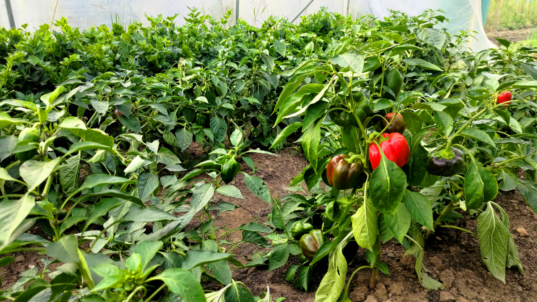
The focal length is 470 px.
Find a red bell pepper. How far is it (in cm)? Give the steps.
Location: (390, 150)
Edge pixels: (368, 155), (407, 146)
Size in the image = sqrt((407 - 368)**2 + (155 - 146)**2) = 40 px
Physical size ~ 7.0 cm
Distance from the camera = focal length * physical size / size in the image = 470 * 7.0 / 40 = 82.2 cm
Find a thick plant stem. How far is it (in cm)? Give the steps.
Location: (376, 260)
Edge pixels: (372, 289), (379, 233)
Size in the image = sqrt((379 - 372)**2 + (289 - 233)**2) = 56 px
Physical size ~ 12.1 cm
Distance from the camera = focal length * physical size / size in the image = 470 * 12.1 / 56 = 101.6 cm
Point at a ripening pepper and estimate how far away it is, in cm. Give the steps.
Location: (345, 171)
Edge pixels: (326, 177), (363, 166)
Size in the image = sqrt((363 - 326)**2 + (177 - 166)**2) = 39 px
Physical size ~ 7.0 cm
Distance from the camera = focal length * physical size / size in the image = 470 * 7.0 / 39 = 84.4 cm
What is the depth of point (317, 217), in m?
1.150
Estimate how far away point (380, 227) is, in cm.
90.0
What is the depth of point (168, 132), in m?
1.433
